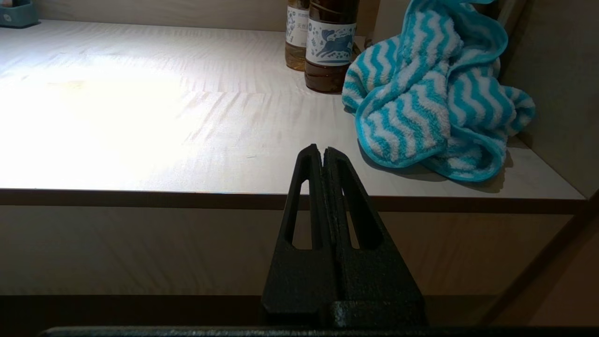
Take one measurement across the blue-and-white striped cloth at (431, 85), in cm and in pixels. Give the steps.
Physical size ≈ 18.4 cm
Edges: (404, 18), (469, 180)
Size in the image = √((469 − 404)² + (180 − 18)²) = 175 px
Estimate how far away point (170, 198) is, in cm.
26.4
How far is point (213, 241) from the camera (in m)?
0.296
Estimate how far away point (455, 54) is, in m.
0.311
